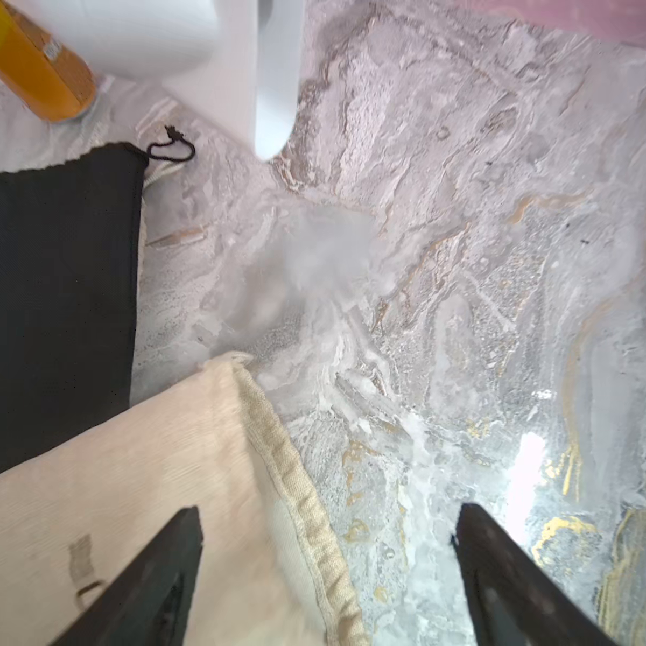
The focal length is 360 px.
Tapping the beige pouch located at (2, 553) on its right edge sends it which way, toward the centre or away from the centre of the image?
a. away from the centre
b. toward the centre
a
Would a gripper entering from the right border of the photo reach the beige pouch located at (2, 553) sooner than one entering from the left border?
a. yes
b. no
b
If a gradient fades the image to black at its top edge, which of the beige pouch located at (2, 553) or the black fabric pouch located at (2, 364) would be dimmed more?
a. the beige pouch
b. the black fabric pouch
b
